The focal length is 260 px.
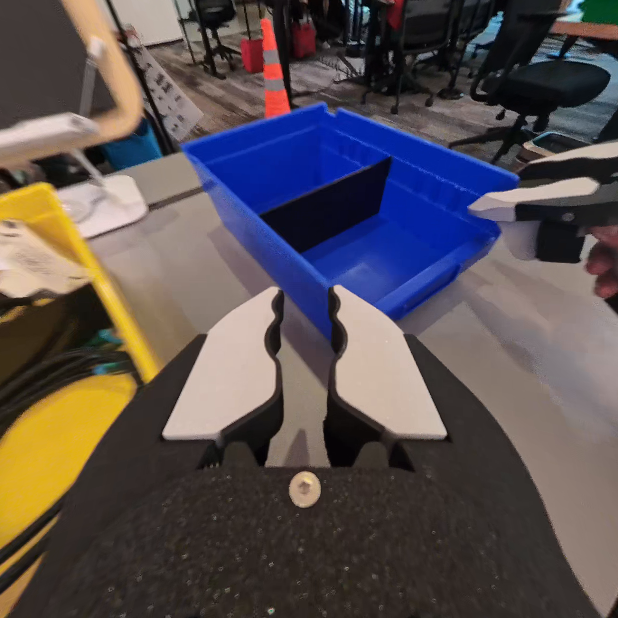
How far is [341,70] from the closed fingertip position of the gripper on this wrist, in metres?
4.351

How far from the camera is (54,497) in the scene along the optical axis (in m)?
0.189

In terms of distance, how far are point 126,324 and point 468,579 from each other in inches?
6.89

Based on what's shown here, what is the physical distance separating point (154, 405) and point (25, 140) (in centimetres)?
36.4

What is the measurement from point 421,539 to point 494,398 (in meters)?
0.223

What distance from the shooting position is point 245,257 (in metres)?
0.333

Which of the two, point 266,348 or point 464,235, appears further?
point 464,235

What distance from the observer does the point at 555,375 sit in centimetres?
22.5

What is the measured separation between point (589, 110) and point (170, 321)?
3.623m

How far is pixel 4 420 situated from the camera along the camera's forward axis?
21.1 cm

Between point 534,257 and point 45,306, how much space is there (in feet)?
1.285

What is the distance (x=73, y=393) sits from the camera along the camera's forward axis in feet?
0.767

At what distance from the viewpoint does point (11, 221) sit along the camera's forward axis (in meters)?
0.245

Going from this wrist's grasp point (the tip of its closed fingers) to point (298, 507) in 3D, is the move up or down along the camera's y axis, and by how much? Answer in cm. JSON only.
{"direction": "down", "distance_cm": 4.6}

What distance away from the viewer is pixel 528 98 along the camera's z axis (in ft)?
4.464

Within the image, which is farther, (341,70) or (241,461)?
(341,70)

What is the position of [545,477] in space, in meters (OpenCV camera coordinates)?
(0.167, 0.119, 0.183)

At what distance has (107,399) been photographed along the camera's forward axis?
23.0 cm

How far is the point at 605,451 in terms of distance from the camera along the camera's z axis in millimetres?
190

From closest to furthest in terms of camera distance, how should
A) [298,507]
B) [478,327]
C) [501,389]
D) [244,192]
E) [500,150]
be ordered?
[298,507]
[501,389]
[478,327]
[244,192]
[500,150]

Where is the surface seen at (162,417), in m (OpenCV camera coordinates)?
(-0.037, 0.027, 0.066)

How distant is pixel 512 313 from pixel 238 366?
0.294 meters

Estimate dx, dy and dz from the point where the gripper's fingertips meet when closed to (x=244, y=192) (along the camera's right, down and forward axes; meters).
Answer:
(-0.091, -0.157, 0.228)

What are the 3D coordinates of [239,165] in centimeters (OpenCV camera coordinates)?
(-9.3, -19.1, 34.5)

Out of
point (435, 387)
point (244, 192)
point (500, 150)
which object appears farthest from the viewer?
point (500, 150)

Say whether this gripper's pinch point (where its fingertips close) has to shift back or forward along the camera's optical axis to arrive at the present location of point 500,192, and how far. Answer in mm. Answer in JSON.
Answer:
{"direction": "forward", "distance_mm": 77}

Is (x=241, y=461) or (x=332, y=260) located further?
(x=332, y=260)
